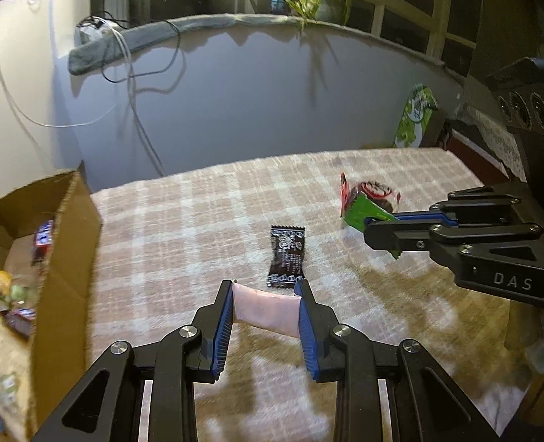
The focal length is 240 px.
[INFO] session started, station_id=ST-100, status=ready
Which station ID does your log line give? The log line gives the station ID as ST-100.
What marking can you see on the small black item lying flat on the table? It has pale printing on its black surface.
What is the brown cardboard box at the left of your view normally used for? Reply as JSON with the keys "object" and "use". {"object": "cardboard box", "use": "holding and storing items"}
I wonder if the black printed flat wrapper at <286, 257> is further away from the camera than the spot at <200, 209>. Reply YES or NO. NO.
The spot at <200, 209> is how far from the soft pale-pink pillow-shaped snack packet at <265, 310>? I'd say 13.6cm.
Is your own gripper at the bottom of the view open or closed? Closed on an object
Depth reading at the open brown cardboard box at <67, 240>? Estimated at 11.8cm.
